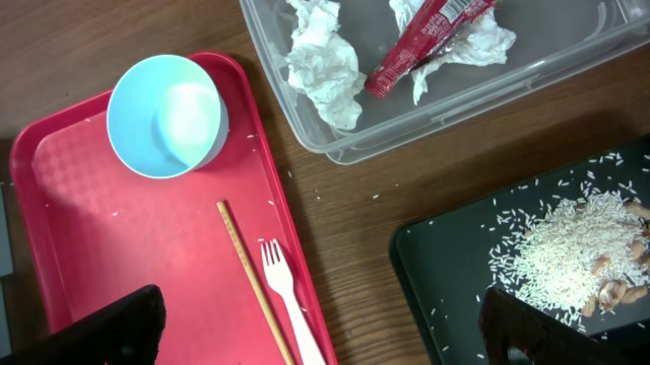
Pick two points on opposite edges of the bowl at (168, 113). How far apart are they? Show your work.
Real span ≈ 11.4 cm
Edge pixels: (142, 61), (186, 171)
Span in the image = √((186 - 142)² + (171 - 61)²) = 118 px
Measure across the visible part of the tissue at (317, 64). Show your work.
Real span ≈ 6.3 cm
Edge pixels: (288, 64), (358, 64)
Span in the image = 358 - 288 = 70 px
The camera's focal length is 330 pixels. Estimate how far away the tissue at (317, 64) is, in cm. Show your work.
Depth = focal length × real span / span in the image = 330 × 6.3 / 70 = 29.7 cm
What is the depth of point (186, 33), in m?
0.36
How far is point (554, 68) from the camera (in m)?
0.30
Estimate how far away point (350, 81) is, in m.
0.29
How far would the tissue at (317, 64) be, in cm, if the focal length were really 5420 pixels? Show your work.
Depth = focal length × real span / span in the image = 5420 × 6.3 / 70 = 487.8 cm
